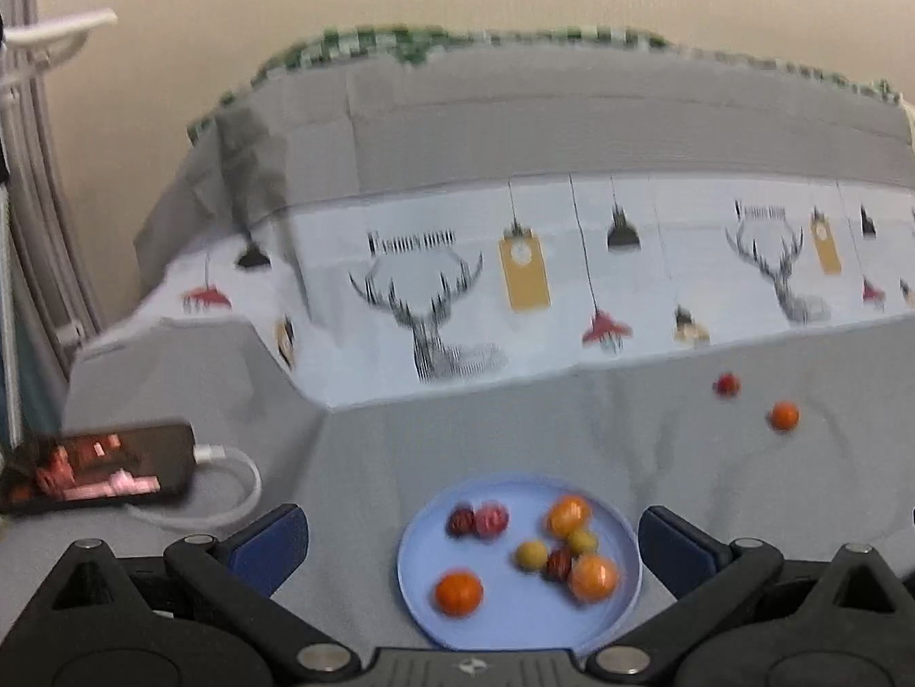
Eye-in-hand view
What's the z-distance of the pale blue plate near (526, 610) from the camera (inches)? Approximately 15.1 in.
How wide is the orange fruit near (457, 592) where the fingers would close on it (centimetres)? Approximately 3.8 cm.
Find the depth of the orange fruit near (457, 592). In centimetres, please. Approximately 37.2 cm.
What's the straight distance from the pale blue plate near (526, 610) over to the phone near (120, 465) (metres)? Approximately 0.329 m.
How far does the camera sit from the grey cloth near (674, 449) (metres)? Approximately 0.535 m.
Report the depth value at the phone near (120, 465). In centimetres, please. Approximately 28.9 cm.
